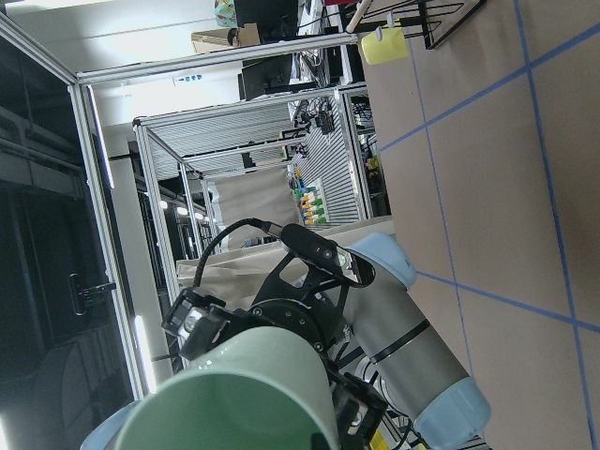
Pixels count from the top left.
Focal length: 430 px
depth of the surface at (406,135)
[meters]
The camera is 1.200m from the surface at (406,135).
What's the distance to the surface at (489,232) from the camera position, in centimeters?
Roughly 86.8cm from the viewpoint.
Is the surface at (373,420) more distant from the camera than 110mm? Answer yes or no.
Yes
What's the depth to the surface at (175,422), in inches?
Around 7.0in.
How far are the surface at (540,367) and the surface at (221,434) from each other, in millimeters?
Straight line: 765mm.
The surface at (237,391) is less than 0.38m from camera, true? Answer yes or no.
Yes
